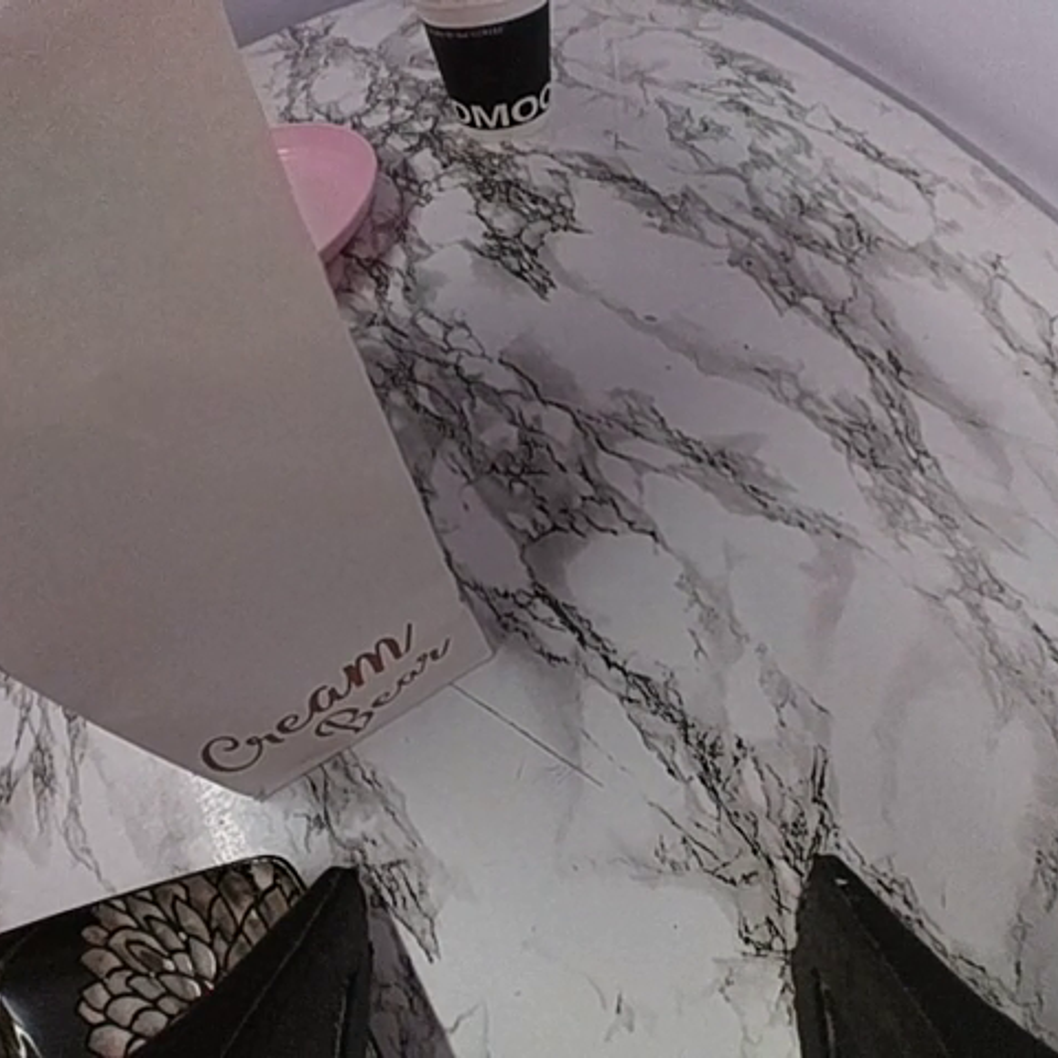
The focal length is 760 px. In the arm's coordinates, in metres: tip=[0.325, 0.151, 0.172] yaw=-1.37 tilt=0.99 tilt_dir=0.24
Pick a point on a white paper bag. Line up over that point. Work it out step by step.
White paper bag: pixel (155, 505)
Where the gripper would land: (608, 922)
Offset right in the picture: about -0.085 m
Offset up in the picture: about 0.071 m
Picture right, in the arm's axes = (cos(yaw), sin(yaw)) = (cos(-1.37), sin(-1.37)) = (0.199, -0.980)
Picture up, in the arm's axes = (-sin(yaw), cos(yaw)) = (0.980, 0.199)
Move = offset right * picture right + offset up * picture up = -0.085 * (0.199, -0.980) + 0.071 * (0.980, 0.199) = (0.053, 0.097) m
Target = tip + move = (0.325, 0.151) + (0.053, 0.097) = (0.378, 0.248) m
Length of the move = sqrt(0.053^2 + 0.097^2) = 0.111 m
Already lined up (within 0.02 m)? 0.111 >= 0.02, so no
